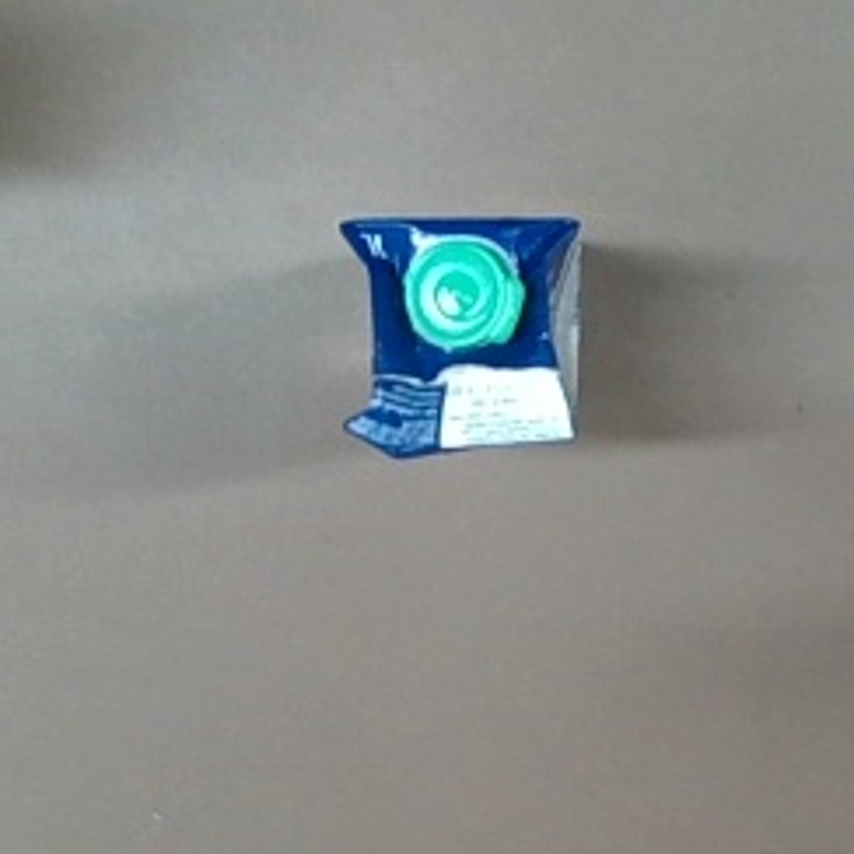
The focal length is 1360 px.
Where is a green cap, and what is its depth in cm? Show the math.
Position in the image: (460, 281)
Edge pixels: (407, 294), (523, 294)
Size in pixels = 523 − 407 = 116 px
Real size ≈ 3.3 cm
Distance = focal length × real size ÷ size in pixels = 1360 × 3.3 ÷ 116 = 38.7 cm
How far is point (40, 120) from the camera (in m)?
0.568
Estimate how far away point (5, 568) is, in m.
0.607
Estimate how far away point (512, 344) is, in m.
0.393
